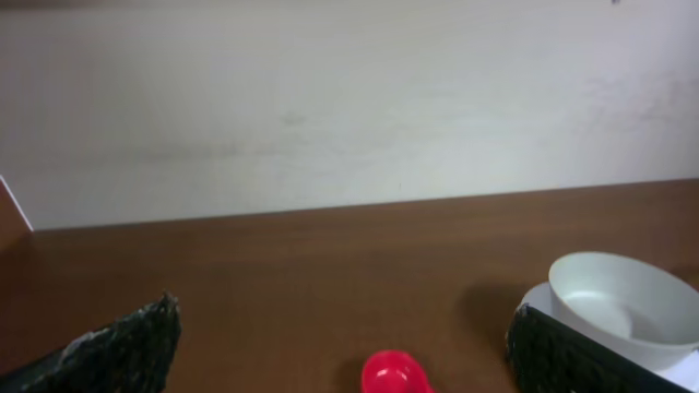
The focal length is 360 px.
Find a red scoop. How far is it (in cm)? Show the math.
Pixel: (391, 372)
Endpoints: (363, 371), (423, 371)
Size in the image = 423 - 363 = 60 px
Real size ≈ 5.5 cm
Depth = focal length × real size / size in the image = 360 × 5.5 / 60 = 33.0 cm
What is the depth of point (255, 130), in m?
0.614
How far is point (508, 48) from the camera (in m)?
0.583
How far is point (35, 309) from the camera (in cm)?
46.1
